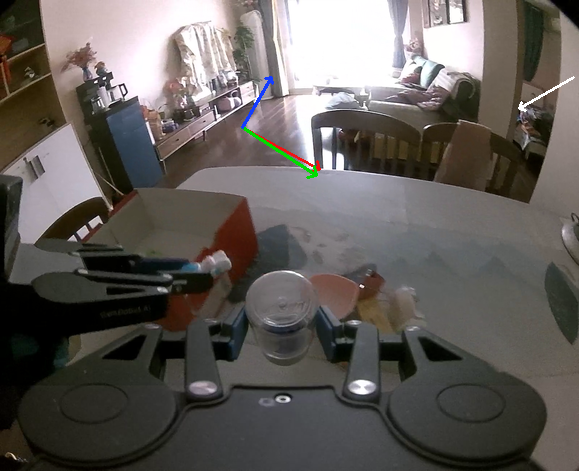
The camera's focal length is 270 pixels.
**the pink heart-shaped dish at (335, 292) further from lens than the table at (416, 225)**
No

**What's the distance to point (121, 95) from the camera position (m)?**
1.85

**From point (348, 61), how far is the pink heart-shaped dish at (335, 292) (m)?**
4.79

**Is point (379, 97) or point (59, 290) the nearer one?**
point (59, 290)

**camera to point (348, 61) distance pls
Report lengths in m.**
3.71

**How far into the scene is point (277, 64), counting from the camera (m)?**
3.90

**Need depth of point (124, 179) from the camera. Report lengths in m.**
2.05

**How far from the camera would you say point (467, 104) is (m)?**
1.42

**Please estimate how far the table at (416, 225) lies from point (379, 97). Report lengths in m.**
2.29

